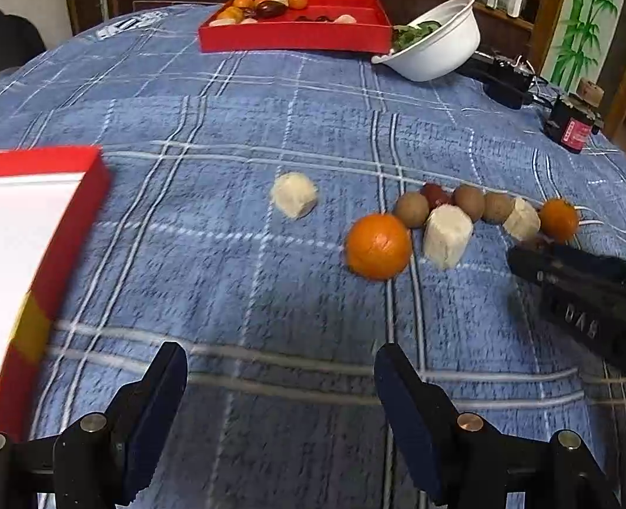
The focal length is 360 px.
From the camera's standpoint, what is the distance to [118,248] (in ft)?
0.595

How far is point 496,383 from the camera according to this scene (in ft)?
0.513

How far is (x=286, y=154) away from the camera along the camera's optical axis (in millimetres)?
250

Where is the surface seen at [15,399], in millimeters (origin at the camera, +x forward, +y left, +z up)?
(106, 125, -63)

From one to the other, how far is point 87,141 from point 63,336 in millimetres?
181

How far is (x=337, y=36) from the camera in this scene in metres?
0.372

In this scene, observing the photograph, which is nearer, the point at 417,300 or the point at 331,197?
the point at 417,300

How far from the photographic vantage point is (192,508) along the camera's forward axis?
4.21 inches

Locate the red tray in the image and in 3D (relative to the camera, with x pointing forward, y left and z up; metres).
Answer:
(79, 229), at (0.172, 0.131, 0.015)

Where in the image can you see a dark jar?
(572, 123)

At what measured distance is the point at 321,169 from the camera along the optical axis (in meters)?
0.244

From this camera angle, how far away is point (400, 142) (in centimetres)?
28.2

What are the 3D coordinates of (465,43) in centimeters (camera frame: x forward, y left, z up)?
(30.9, -16.5, 21.9)

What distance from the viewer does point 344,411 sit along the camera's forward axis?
0.143m

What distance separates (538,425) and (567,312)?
63 millimetres

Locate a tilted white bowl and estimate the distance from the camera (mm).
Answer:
[440,41], 301 mm

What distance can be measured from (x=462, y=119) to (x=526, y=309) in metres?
0.222

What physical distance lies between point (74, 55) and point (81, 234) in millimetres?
393

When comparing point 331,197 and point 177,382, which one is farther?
point 331,197

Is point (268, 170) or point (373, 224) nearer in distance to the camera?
point (373, 224)
